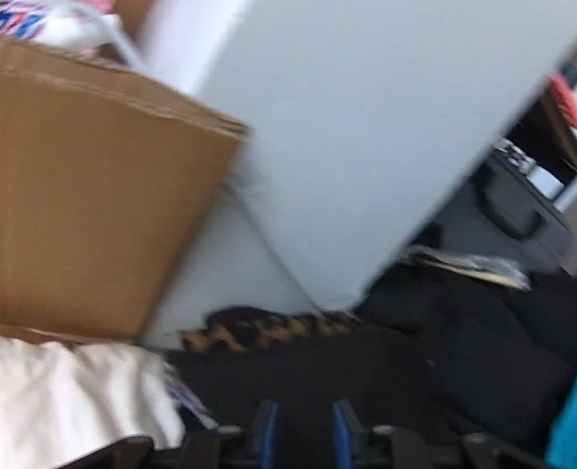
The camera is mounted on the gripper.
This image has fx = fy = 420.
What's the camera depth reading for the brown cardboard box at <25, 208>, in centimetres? 21.9 centimetres
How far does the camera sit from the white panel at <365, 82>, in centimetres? 25.5 centimetres
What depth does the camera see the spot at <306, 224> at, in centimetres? 32.0 centimetres
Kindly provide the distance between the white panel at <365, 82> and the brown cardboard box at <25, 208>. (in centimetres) 22.4 centimetres
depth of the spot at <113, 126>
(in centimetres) 19.0 centimetres
